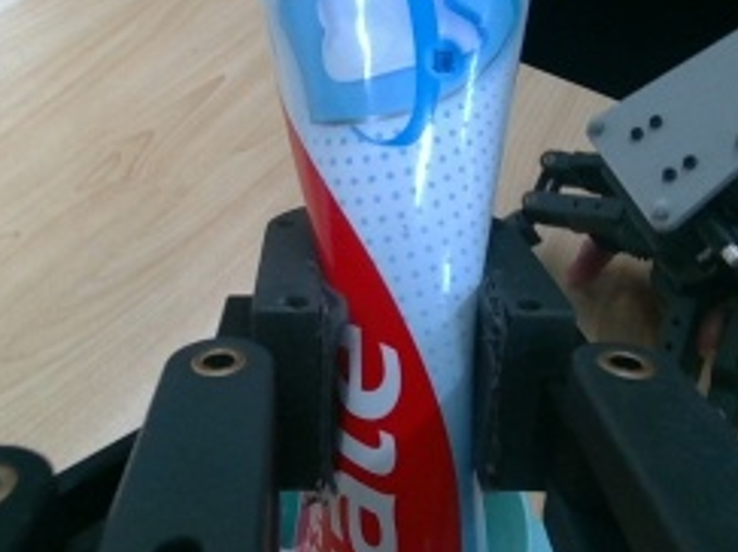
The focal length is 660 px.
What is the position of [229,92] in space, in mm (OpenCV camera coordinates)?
(-88, -116, 412)

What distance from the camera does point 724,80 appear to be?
0.732 ft

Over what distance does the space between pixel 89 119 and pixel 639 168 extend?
29.8 centimetres

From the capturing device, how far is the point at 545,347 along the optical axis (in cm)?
8.0

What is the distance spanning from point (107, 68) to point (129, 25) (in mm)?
51

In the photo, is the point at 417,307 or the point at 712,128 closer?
the point at 417,307

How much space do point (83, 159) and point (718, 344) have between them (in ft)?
1.047

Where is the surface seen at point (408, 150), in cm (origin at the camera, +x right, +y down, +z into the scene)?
(0.5, -1.5, 8.0)

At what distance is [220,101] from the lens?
0.405 meters

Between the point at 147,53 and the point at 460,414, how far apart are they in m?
0.408

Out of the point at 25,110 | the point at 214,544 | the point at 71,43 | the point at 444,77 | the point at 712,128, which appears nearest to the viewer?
the point at 214,544

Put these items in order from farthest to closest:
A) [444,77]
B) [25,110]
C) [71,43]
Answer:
[71,43] → [25,110] → [444,77]

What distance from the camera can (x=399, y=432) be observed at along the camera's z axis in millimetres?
85

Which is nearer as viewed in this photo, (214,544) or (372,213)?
(214,544)

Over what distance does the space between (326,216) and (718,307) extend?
22.7cm

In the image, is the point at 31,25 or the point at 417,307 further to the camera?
the point at 31,25

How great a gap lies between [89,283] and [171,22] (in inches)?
9.27

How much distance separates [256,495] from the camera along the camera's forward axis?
5.6 centimetres

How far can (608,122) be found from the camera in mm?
244

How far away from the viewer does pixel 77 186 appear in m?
0.341

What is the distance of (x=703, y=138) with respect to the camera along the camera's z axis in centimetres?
22.2

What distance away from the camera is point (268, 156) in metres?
0.379

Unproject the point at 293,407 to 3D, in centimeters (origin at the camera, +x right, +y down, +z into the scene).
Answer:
(-0.9, 1.6, 8.2)
